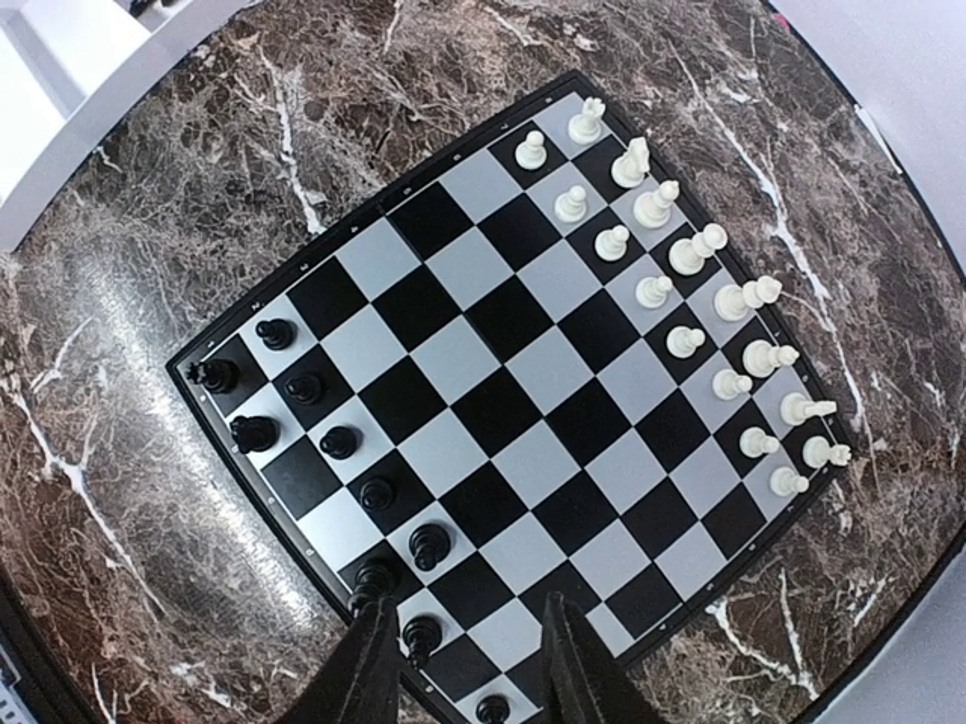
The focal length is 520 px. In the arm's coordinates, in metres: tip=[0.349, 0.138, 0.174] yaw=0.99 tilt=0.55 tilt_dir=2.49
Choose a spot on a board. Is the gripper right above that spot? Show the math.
Board: at (504, 380)
Going straight down, the gripper lands at: (460, 504)
Offset right in the picture ≈ 0.021 m
Offset up in the picture ≈ 0.058 m
Picture right, in the arm's axes = (cos(yaw), sin(yaw)) = (cos(0.99), sin(0.99)) = (0.549, 0.836)
Picture up, in the arm's axes = (-sin(yaw), cos(yaw)) = (-0.836, 0.549)
Move = offset right * picture right + offset up * picture up = 0.021 * (0.549, 0.836) + 0.058 * (-0.836, 0.549) = (-0.037, 0.049) m
Goal = tip + move = (0.349, 0.138) + (-0.037, 0.049) = (0.312, 0.187) m
Length of the move = sqrt((-0.037)^2 + 0.049^2) = 0.061 m
Lined up (within 0.02 m)? 0.061 >= 0.02, so no
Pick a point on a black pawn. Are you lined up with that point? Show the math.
Black pawn: at (424, 632)
Going straight down, the gripper lands at: (460, 504)
Offset right in the picture ≈ -0.018 m
Offset up in the picture ≈ -0.063 m
Picture right, in the arm's axes = (cos(yaw), sin(yaw)) = (cos(0.99), sin(0.99)) = (0.549, 0.836)
Picture up, in the arm's axes = (-sin(yaw), cos(yaw)) = (-0.836, 0.549)
Move = offset right * picture right + offset up * picture up = -0.018 * (0.549, 0.836) + (-0.063) * (-0.836, 0.549) = (0.043, -0.050) m
Goal = tip + move = (0.349, 0.138) + (0.043, -0.050) = (0.392, 0.088) m
Length of the move = sqrt(0.043^2 + (-0.050)^2) = 0.066 m
Lined up (within 0.02 m)? 0.066 >= 0.02, so no
